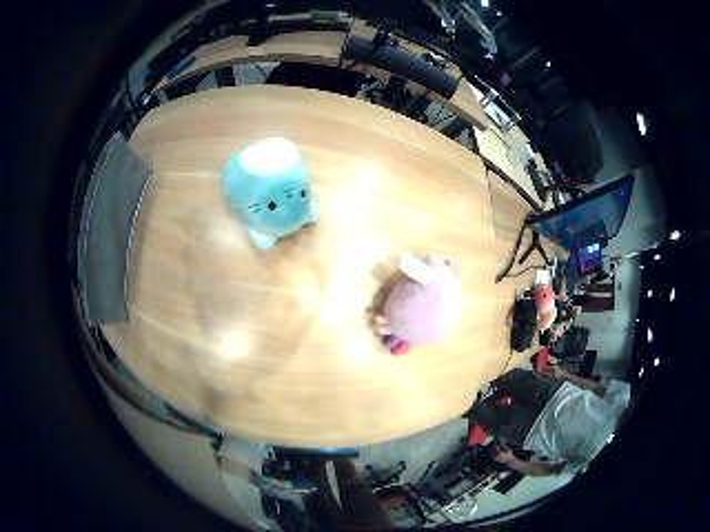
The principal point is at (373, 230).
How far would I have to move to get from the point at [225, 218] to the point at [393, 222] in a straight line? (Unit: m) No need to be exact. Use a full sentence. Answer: The vector from the point at [225, 218] to the point at [393, 222] has a length of 0.27 meters.
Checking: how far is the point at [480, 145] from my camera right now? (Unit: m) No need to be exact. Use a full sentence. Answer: The camera sees the point at [480, 145] at a depth of 0.50 meters.
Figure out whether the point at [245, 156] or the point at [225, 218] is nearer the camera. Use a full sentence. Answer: In the depth comparison of the point at [225, 218] and the point at [245, 156], the closer one is the point at [245, 156].
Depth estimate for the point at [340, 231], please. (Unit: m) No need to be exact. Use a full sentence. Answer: The depth of the point at [340, 231] is 0.25 meters.
